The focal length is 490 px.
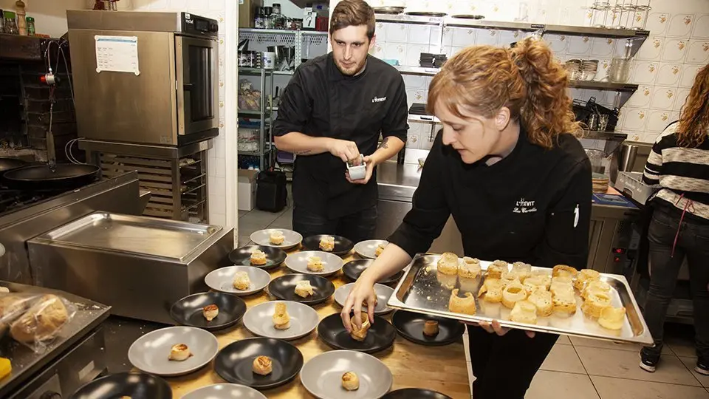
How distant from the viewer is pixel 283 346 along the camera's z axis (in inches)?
53.3

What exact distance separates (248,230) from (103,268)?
128 inches

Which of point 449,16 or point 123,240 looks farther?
point 449,16

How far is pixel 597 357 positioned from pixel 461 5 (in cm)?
270

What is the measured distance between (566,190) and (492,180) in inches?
8.2

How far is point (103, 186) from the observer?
2008 mm

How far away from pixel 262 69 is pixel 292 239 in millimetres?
3748

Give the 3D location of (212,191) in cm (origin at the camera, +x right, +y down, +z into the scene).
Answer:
(-118, -6, 408)

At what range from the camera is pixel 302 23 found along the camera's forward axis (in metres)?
5.64

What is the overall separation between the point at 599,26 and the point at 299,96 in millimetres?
2436

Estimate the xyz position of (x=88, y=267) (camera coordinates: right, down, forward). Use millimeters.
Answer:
(-864, 219, 1591)

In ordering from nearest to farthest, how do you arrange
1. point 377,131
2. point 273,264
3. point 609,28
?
1. point 273,264
2. point 377,131
3. point 609,28

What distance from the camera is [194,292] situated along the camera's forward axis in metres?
1.62

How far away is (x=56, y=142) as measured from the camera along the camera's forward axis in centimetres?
348

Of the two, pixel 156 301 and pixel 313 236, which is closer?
pixel 156 301

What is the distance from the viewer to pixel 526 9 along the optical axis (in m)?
3.73

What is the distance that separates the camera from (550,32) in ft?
11.8

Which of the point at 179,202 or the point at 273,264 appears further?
the point at 179,202

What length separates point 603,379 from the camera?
9.24 ft

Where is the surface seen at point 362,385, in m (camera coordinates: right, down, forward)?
(0.02, 0.48, 1.26)

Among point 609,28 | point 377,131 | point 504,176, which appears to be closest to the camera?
point 504,176

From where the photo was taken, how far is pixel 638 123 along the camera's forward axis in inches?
153

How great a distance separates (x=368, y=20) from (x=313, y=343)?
142 centimetres
